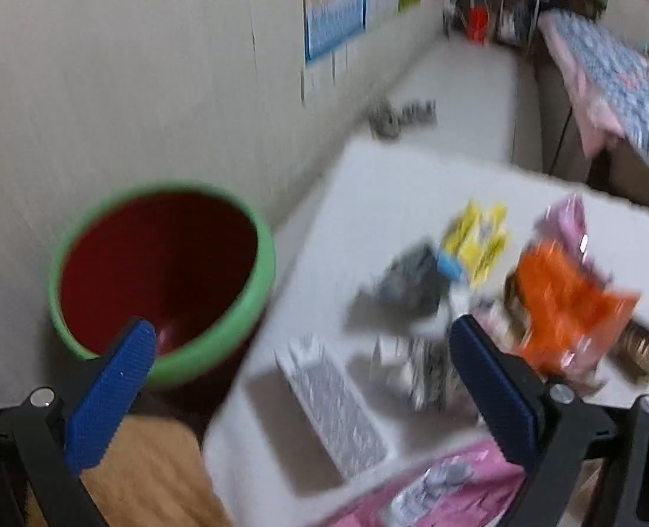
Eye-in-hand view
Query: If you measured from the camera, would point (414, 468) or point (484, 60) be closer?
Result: point (414, 468)
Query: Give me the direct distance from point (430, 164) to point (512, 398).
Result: 0.432 meters
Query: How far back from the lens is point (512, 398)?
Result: 0.076 meters
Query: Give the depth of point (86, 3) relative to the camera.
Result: 0.280 meters
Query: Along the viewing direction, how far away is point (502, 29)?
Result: 2.006 meters
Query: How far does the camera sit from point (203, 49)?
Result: 0.500 meters
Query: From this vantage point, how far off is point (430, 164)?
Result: 0.462 meters
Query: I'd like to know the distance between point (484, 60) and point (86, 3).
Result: 2.296 meters
